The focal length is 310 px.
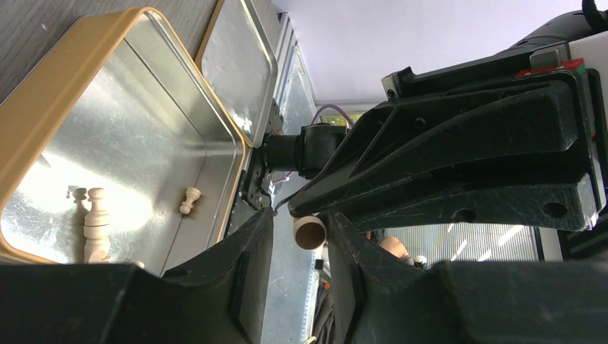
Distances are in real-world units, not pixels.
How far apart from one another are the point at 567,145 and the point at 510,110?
0.022 m

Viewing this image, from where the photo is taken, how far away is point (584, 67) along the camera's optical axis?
0.356 feet

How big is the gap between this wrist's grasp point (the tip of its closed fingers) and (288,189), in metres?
0.512

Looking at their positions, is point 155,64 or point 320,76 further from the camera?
point 320,76

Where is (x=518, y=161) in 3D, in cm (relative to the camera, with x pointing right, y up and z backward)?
(9.2, 0.5, -13.2)

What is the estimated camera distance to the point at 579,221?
11.5cm

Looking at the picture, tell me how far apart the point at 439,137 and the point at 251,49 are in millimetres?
423

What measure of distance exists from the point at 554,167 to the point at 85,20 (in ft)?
0.971

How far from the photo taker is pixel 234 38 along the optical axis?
435 mm

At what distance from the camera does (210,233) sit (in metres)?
0.316

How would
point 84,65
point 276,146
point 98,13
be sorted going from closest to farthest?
point 84,65
point 98,13
point 276,146

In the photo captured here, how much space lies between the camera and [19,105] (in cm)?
17.6

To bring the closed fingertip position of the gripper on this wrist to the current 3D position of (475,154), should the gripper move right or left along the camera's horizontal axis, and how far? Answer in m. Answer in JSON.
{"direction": "right", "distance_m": 0.072}

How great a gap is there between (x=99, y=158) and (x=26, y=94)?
0.226ft

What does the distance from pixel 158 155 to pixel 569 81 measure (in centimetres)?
30.5

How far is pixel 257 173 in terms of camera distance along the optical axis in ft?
1.674

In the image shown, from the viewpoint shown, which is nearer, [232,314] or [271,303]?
[232,314]

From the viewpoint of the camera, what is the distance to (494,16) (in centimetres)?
58.0

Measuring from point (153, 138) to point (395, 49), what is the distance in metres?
0.571

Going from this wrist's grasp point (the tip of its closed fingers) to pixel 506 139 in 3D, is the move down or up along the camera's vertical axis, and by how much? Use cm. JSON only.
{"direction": "up", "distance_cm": 3.1}

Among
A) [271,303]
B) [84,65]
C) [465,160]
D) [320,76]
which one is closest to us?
[465,160]

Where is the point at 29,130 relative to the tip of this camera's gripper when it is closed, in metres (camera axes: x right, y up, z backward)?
(-0.140, 0.041, -0.011)

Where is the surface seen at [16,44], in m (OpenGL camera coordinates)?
(-0.177, 0.079, -0.189)

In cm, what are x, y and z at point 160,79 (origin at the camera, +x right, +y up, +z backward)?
(-13.7, 8.9, -29.5)

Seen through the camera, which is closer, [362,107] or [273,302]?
[273,302]

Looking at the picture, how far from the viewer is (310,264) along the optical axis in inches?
32.75

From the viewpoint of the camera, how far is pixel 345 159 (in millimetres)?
176
